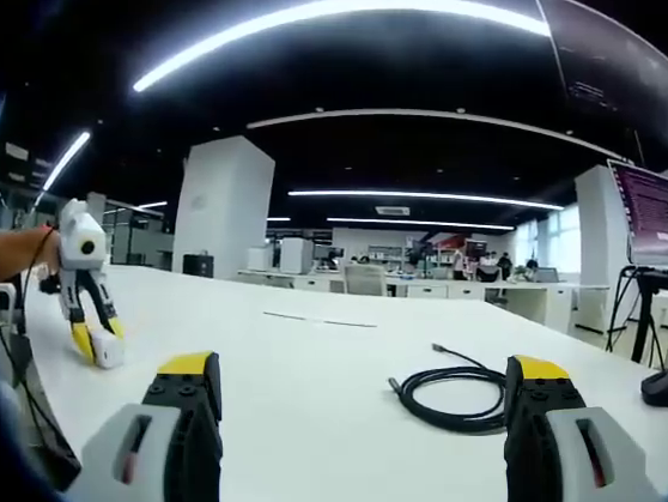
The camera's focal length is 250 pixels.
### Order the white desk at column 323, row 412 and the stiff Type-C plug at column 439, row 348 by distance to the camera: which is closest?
Closer: the white desk

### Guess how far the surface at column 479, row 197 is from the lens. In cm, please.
Its depth is about 447.3 cm.

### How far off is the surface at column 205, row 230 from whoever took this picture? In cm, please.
312.6 cm, roughly.

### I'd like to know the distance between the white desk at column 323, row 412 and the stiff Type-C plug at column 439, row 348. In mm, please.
Roughly 263 mm.

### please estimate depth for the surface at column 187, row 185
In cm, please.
Roughly 334.4 cm from the viewpoint.

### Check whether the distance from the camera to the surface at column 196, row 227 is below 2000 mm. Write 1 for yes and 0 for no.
0

